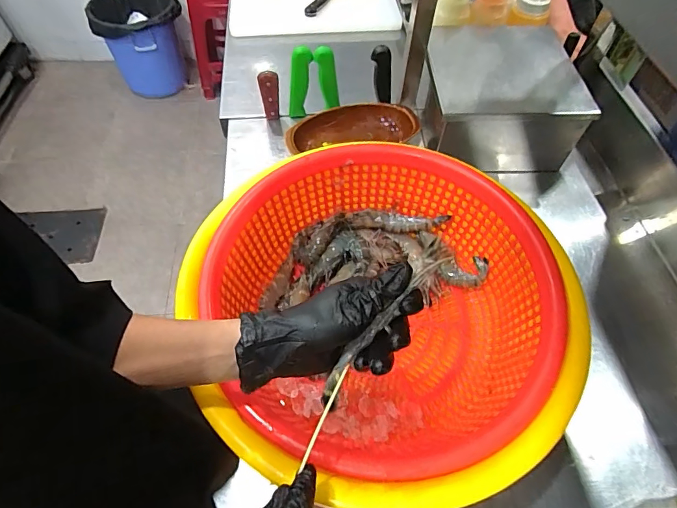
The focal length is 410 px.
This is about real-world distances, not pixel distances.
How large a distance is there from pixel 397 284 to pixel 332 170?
27.0cm

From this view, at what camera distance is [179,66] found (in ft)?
6.33

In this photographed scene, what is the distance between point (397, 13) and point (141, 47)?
1.28 m

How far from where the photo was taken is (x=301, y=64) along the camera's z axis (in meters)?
0.71

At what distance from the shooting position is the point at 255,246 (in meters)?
0.54

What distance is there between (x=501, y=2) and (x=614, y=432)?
706mm

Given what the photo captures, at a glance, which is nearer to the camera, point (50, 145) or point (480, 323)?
point (480, 323)

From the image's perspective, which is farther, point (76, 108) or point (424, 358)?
point (76, 108)

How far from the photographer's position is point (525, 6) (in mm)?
743

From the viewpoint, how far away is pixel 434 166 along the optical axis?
21.13 inches

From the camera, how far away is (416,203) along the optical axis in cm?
59.2

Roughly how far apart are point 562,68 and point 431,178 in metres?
0.33

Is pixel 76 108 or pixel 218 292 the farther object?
pixel 76 108

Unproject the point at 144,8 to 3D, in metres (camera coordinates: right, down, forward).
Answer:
(-0.884, -1.121, 1.891)

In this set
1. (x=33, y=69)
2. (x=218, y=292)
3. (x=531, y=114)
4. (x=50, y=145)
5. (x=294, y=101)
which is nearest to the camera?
(x=218, y=292)

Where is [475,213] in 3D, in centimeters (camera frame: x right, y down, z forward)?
(17.8, -5.3, 54.0)

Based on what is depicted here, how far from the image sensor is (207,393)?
380 millimetres

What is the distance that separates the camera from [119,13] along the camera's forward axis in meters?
1.89

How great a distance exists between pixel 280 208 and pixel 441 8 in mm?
496

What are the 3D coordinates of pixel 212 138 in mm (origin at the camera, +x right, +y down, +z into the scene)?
(-593, -544, 1958)

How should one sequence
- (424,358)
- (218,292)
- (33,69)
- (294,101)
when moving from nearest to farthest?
(218,292), (424,358), (294,101), (33,69)

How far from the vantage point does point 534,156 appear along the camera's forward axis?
687mm

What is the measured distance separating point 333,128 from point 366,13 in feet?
1.56
